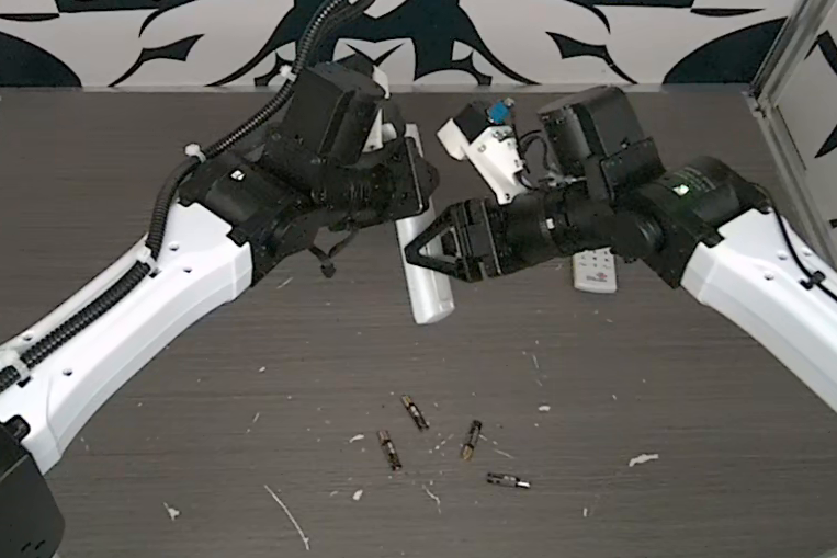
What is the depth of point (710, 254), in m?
0.53
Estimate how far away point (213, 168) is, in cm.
57.0
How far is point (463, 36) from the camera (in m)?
1.23
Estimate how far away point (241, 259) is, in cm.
53.2
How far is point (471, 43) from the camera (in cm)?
123.0
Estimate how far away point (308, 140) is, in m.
0.59
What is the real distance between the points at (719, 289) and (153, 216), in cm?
36.5
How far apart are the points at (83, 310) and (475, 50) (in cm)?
87.4
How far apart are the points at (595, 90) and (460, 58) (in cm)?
64.4
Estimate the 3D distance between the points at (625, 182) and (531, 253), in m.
0.10
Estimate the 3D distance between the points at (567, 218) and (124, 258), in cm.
33.5
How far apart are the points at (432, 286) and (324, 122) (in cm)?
22.9
